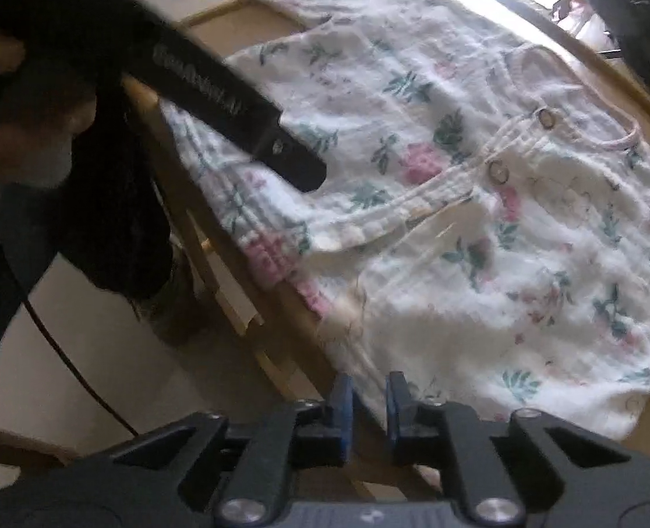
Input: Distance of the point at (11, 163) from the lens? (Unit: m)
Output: 0.119 m.
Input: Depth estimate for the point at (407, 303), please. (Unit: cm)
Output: 19.5 cm.
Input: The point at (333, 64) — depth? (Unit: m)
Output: 0.279 m.
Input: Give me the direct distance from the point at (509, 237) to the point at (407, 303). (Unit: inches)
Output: 2.8 in.
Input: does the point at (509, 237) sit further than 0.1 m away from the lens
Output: Yes.
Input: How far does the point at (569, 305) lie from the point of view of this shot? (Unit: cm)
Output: 20.0 cm.
